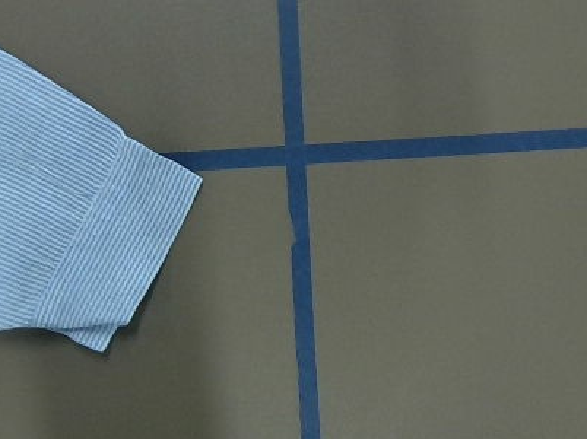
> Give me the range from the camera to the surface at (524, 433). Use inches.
~13.3 in
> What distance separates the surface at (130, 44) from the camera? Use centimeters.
~34.0 cm
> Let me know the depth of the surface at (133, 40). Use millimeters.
~340 mm
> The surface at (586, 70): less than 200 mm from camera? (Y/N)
N
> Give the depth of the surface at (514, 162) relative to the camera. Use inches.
~13.4 in
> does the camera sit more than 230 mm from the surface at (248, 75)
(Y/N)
Y
